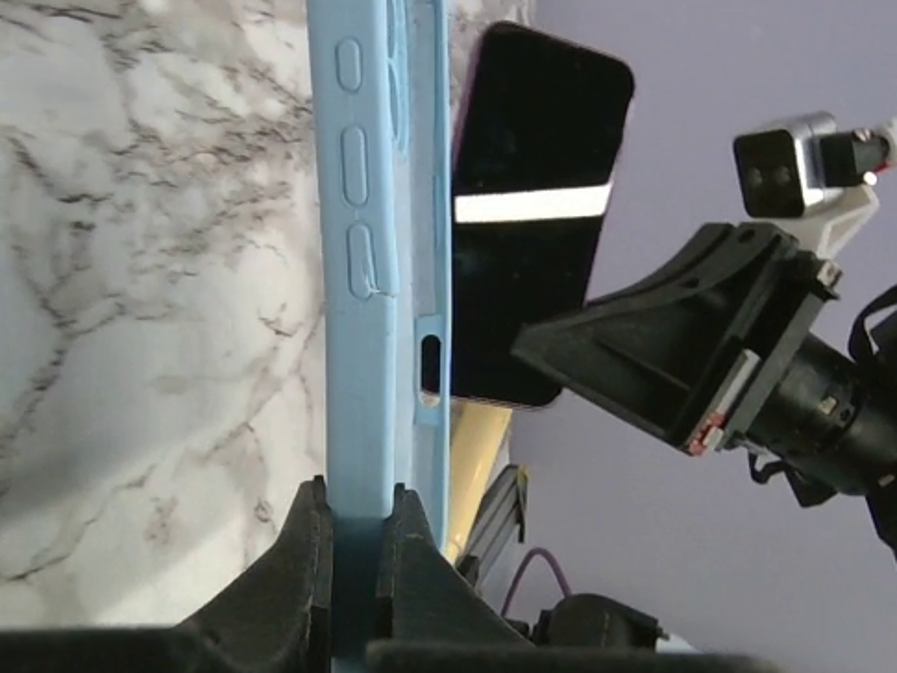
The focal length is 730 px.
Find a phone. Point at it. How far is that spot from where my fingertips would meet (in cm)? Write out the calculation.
Where the fingertips would meet: at (367, 509), depth ≈ 14.9 cm
Phone: at (544, 111), depth ≈ 28.2 cm
Ahead = object depth - fingertip depth = 28.2 - 14.9 = 13.3 cm
Right of the fingertips ≈ 6.3 cm
Down from the fingertips ≈ -13.8 cm
Distance = sqrt(ahead^2 + right^2 + down^2) = sqrt(13.3^2 + 6.3^2 + (-13.8)^2) = 20.2 cm
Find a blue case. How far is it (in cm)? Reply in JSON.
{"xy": [376, 15], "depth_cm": 10.3}
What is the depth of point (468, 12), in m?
0.45
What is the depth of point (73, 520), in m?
0.18
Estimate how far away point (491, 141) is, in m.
0.28
